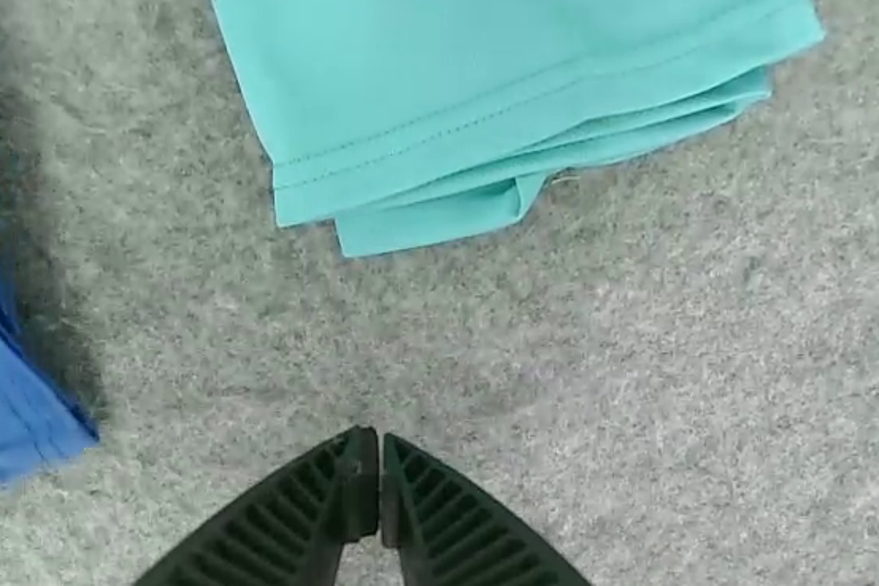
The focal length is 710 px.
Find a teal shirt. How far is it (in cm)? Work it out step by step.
Pixel: (508, 80)
Edge pixels: (246, 104), (749, 104)
Size in pixels = 749 - 246 = 503 px
True size ~ 13.7 cm
Distance from the camera = focal length * true size / size in pixels = 710 * 13.7 / 503 = 19.3 cm
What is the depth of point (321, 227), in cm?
22.7
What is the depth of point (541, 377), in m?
0.244
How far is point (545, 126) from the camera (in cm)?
18.6
